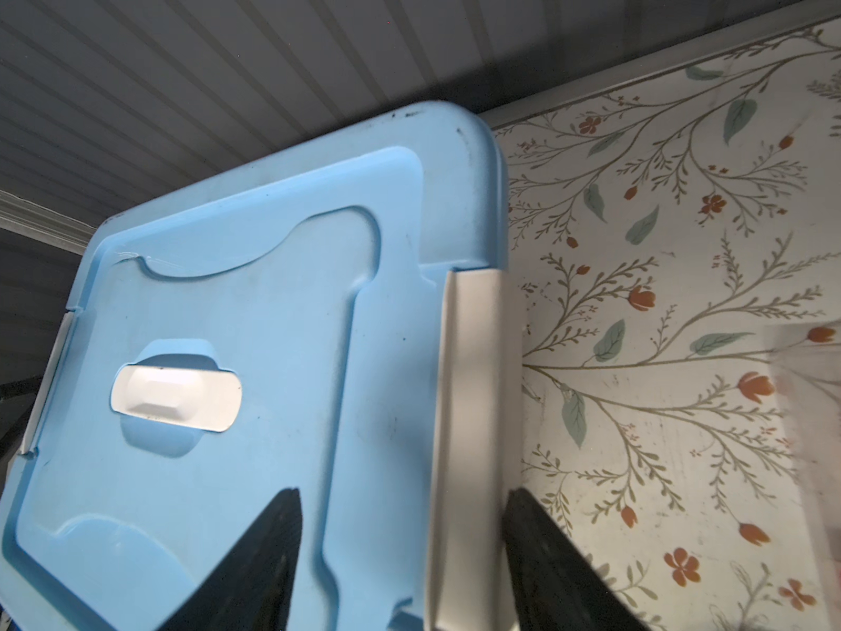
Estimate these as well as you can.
Q1. Along the direction of approach, how far does the blue lid at (272, 274) lie ahead of the tips?
A1. Estimated 4 inches.

Q2. For alignment with the blue lid at (272, 274), what lateral step should the arm take?
A2. That's 2 inches left.

Q3. up or down, end-effector frame, gripper line to the blue lid at (272, 274), how far
A3. 1 inch up in the wrist view.

